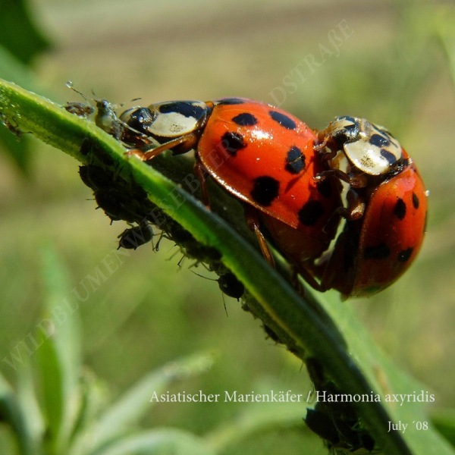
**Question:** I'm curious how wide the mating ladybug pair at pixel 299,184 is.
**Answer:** 0.2 inches

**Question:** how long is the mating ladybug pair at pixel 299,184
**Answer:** 0.4 inches

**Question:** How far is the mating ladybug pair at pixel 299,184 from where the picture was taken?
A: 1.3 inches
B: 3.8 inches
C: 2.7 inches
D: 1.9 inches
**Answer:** A

